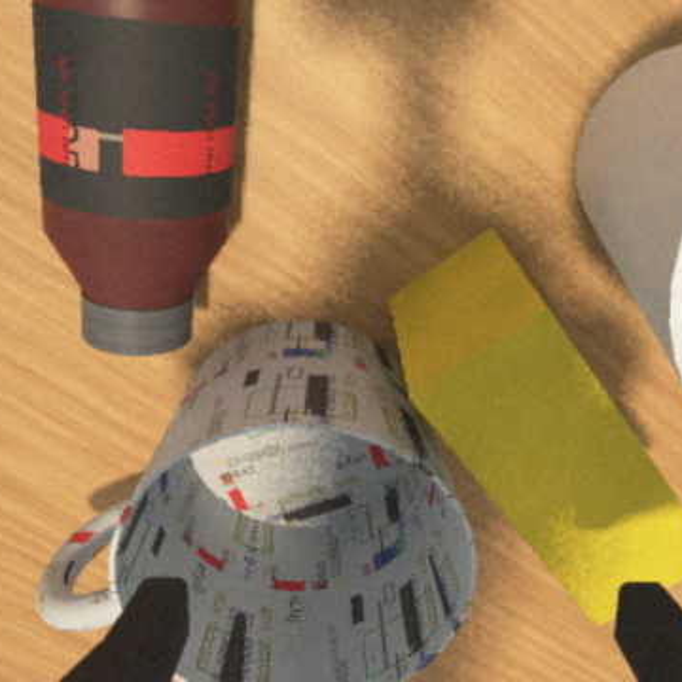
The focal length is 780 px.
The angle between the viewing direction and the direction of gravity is 25 deg.
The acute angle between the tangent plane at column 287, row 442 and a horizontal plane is 0 deg.
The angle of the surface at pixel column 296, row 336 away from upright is 5 deg.
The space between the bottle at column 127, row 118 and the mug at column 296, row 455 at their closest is 1 centimeter.
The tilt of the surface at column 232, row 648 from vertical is 4 deg.
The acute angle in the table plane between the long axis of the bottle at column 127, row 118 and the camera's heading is 9 deg.
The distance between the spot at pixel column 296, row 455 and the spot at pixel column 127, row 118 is 13 centimeters.
